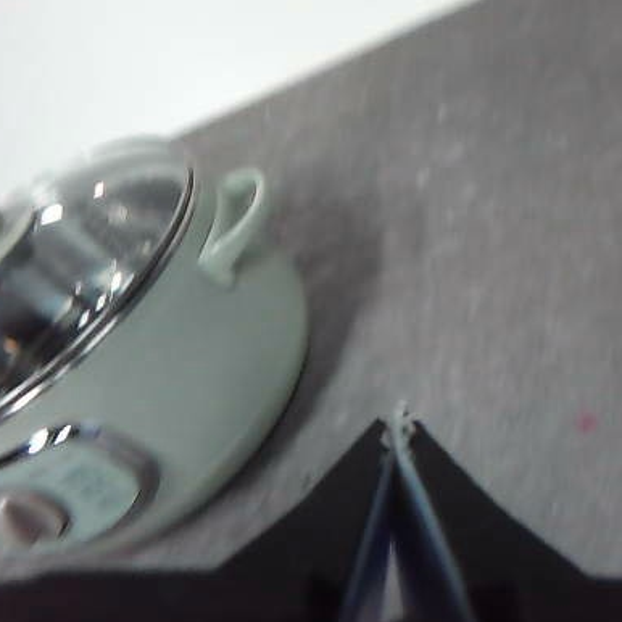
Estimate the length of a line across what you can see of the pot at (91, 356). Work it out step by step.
Real size: about 22.9 cm
Edges: (34, 184), (142, 537)
Size in the image = sqrt((142 - 34)^2 + (537 - 184)^2) = 369 px
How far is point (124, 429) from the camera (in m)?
0.358
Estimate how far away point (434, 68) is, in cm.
65.7
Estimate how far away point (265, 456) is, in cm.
43.3
